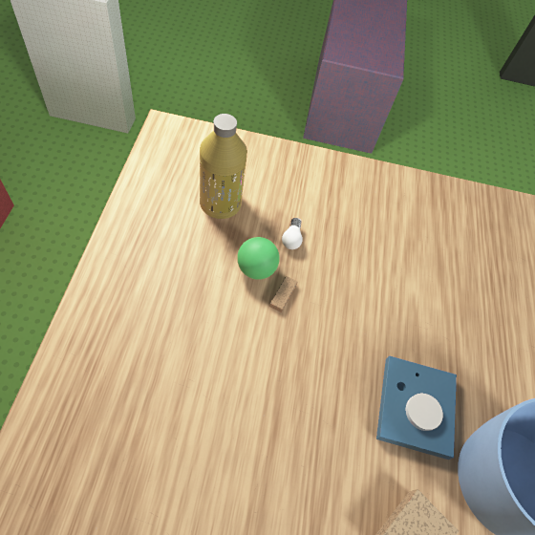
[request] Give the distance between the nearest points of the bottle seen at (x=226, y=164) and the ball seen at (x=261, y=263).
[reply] approximately 0.070 m
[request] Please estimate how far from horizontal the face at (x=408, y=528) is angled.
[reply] approximately 0°
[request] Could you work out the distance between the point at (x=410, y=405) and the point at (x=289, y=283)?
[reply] approximately 0.227 m
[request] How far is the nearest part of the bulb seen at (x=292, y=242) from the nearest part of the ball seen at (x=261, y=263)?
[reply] approximately 0.026 m
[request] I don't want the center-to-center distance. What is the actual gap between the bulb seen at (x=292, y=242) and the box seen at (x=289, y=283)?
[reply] approximately 0.047 m
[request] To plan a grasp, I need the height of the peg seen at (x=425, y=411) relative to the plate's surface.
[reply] approximately 0.007 m
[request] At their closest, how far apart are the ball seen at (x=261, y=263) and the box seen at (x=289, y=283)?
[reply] approximately 0.018 m
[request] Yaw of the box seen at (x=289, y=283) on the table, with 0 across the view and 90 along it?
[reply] approximately 63°
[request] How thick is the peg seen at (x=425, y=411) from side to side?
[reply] approximately 0.045 m
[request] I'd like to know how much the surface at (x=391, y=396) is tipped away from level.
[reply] approximately 0°
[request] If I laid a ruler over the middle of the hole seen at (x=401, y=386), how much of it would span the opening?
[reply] approximately 0.012 m
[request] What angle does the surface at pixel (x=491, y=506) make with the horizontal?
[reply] approximately 87°
